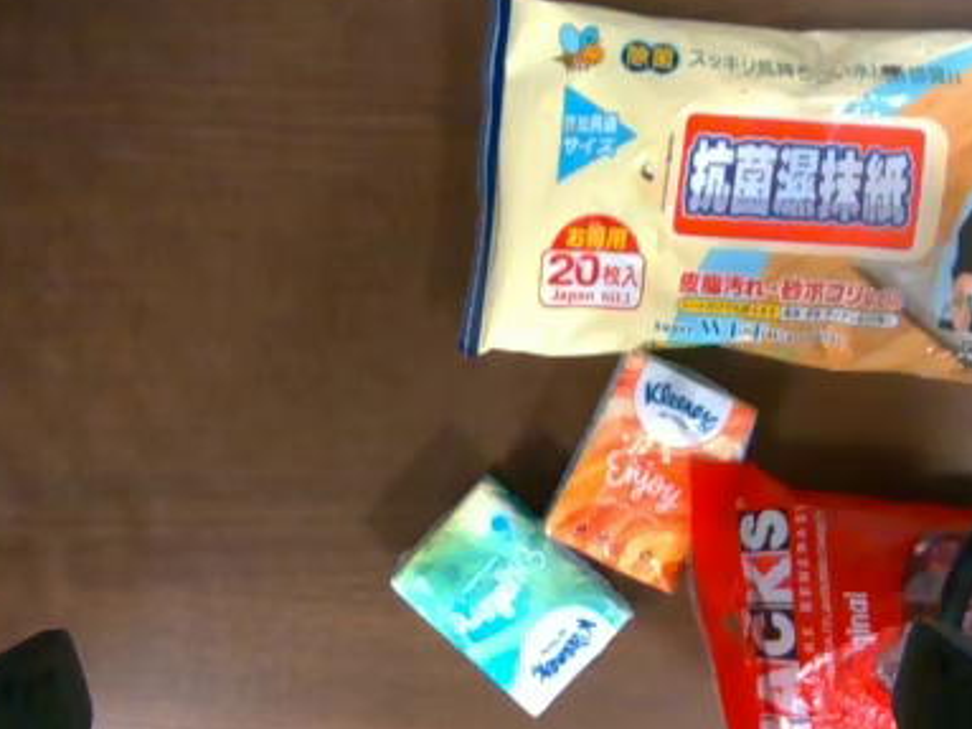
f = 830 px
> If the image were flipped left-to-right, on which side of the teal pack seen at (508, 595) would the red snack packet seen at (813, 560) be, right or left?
Left
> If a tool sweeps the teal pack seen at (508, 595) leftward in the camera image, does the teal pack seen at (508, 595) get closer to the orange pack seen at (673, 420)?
No
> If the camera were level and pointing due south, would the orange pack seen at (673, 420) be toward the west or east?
West
